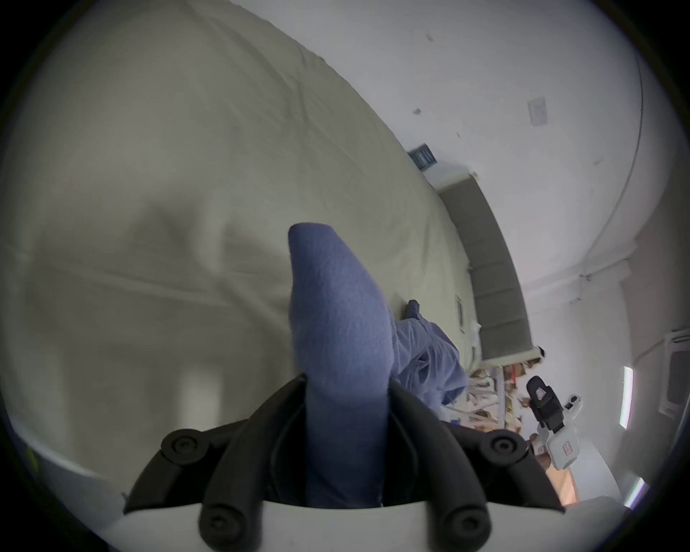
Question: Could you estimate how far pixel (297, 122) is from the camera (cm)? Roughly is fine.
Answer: 23 centimetres

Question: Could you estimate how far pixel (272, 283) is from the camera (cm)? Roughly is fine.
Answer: 15 centimetres

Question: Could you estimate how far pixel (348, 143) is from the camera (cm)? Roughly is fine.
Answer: 34 centimetres

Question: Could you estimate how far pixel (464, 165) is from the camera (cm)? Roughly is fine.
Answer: 112 centimetres

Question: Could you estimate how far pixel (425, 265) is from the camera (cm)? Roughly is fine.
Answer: 49 centimetres

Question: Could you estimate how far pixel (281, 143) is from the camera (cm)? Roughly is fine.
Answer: 20 centimetres

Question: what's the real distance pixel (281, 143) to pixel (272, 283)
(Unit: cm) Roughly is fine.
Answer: 17 centimetres

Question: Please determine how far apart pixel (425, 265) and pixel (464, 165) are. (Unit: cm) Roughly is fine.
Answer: 116 centimetres

